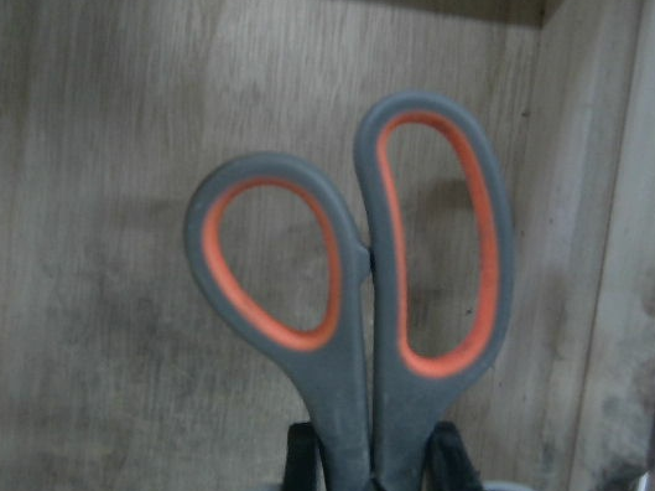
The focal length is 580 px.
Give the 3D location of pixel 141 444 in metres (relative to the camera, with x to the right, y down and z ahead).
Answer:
(-0.059, 0.063, 0.181)

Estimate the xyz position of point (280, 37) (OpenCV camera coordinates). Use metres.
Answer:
(-0.014, -0.062, 0.174)

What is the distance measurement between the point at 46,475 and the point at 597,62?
0.204 m

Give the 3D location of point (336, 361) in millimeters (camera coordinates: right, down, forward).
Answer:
(2, 28, 139)

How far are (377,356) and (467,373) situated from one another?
23 mm

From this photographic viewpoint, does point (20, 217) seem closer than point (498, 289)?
No

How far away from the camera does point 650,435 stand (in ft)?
0.416

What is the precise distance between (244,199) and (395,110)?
0.057 metres

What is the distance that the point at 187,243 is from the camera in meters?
0.141

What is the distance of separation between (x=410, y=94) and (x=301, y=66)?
0.150ft

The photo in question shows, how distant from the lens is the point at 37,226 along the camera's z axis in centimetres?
17.2

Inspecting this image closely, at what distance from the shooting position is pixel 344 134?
0.177m

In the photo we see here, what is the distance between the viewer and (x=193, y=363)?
7.08 inches

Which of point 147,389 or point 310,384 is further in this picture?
point 147,389

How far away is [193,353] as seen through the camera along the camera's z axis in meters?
0.180

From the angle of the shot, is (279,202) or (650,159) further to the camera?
(279,202)

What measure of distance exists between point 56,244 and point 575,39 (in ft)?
0.537

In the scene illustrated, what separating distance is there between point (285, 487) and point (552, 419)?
79mm

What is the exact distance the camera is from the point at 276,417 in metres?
0.184

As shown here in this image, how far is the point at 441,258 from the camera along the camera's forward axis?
183 mm

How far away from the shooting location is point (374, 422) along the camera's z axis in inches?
5.63
